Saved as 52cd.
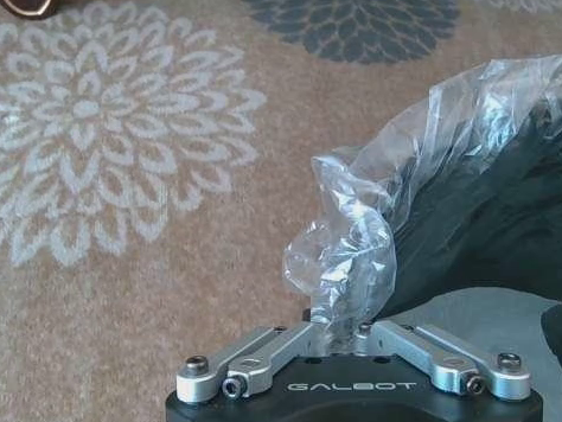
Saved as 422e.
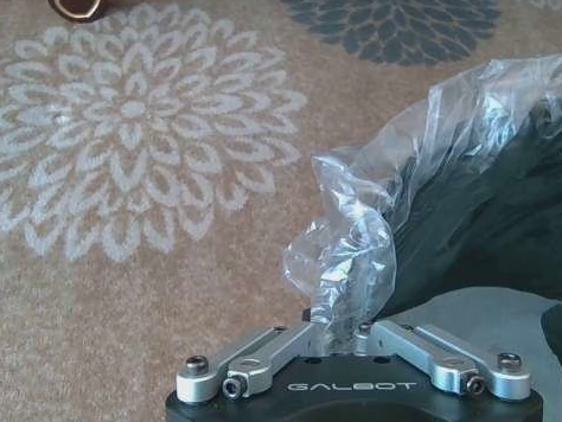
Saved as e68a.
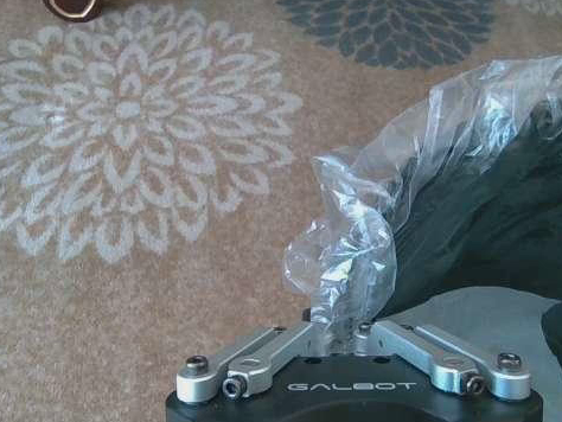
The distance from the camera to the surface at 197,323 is 47.7 centimeters.
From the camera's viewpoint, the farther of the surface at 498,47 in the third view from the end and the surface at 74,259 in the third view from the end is the surface at 498,47 in the third view from the end.
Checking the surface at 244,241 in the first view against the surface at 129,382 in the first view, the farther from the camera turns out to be the surface at 244,241 in the first view.
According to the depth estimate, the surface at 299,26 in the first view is 73.1 centimeters from the camera.
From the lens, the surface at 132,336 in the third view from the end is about 46.0 centimeters away.
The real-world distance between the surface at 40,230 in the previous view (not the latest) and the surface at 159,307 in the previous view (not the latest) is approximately 16.6 centimeters.
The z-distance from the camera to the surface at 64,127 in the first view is 59.6 centimeters.
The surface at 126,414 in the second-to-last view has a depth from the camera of 43.0 centimeters.
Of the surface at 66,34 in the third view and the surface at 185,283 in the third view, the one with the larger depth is the surface at 66,34 in the third view.
